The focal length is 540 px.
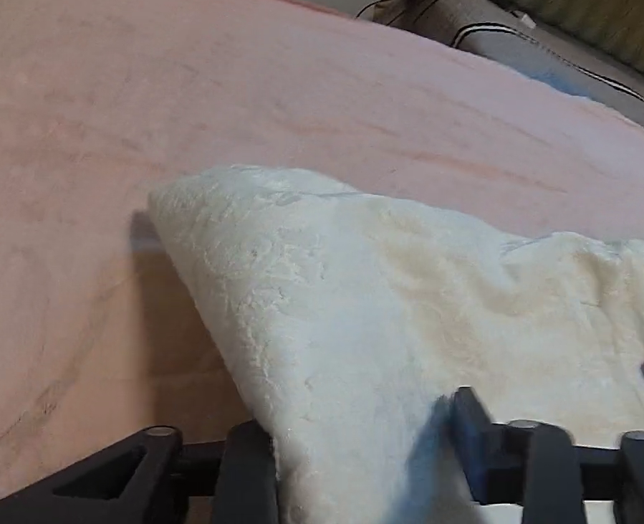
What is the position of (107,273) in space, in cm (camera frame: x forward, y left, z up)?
(18.6, 7.9, -0.4)

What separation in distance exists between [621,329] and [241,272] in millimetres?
153

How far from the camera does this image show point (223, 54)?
33.5cm

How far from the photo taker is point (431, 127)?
0.368 meters

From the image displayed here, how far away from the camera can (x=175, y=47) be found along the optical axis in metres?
0.319

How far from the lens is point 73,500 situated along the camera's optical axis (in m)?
0.073

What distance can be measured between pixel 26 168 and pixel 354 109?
21.2cm

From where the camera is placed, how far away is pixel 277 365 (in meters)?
0.124

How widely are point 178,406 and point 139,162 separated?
0.122 metres

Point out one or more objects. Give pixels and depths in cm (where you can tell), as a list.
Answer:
- grey striped pillow [501, 31]: 92.9 cm
- pink blanket [49, 117]: 23.1 cm
- pants [407, 289]

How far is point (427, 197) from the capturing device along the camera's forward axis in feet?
0.987

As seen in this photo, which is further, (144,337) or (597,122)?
(597,122)

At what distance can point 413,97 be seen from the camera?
39.4cm

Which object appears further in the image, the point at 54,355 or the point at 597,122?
the point at 597,122

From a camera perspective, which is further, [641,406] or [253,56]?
[253,56]

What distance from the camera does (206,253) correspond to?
5.92 inches

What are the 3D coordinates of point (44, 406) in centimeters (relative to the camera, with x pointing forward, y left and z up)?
(14.1, 8.4, -4.1)

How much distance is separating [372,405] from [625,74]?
1.594 meters
